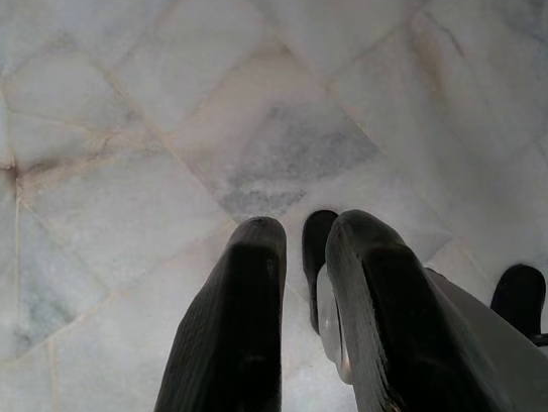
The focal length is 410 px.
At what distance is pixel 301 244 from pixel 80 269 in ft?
1.21

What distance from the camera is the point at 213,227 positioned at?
2.213 feet

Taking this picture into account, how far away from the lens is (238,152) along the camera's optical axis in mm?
672

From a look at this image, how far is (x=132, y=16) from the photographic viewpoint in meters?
0.69

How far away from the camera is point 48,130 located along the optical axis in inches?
27.20

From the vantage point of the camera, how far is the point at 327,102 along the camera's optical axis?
665 millimetres

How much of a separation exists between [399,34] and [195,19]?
0.34 m

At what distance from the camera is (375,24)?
2.180 feet

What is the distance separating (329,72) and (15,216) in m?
0.58

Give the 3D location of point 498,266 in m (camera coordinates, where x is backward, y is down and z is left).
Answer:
(-0.652, 0.096, -0.359)

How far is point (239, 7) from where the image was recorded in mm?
674

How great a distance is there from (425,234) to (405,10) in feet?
1.20

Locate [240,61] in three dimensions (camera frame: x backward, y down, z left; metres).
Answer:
(-0.673, -0.238, 0.055)

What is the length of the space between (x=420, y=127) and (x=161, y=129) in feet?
1.39

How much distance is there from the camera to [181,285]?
67.7cm

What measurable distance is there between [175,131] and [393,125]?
0.36m

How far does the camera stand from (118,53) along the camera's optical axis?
0.69 metres

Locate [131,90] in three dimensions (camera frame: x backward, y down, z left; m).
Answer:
(-0.684, -0.193, 0.237)
